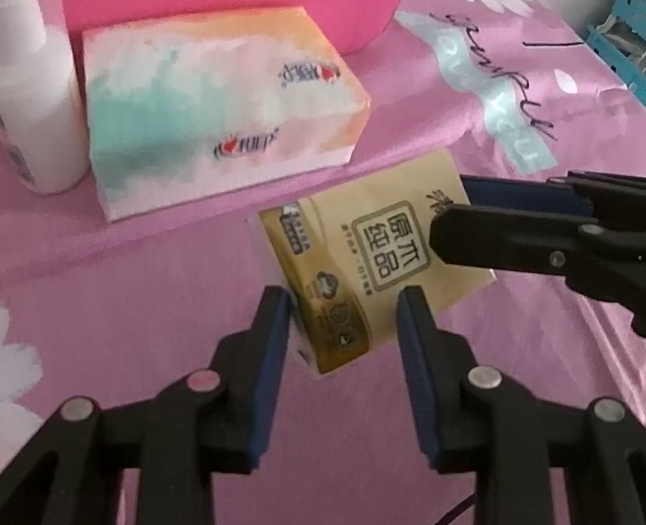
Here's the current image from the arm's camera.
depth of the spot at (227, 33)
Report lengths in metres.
The camera is 0.176 metres from the spot at (227, 33).

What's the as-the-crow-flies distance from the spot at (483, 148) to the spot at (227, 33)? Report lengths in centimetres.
I'd say 18.0 centimetres.

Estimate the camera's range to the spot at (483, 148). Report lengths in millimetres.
264 millimetres from the camera.

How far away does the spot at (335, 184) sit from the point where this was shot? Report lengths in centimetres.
Maybe 22.2 centimetres.

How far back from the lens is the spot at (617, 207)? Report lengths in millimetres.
Looks like 142 millimetres.

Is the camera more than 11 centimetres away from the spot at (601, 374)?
Yes.

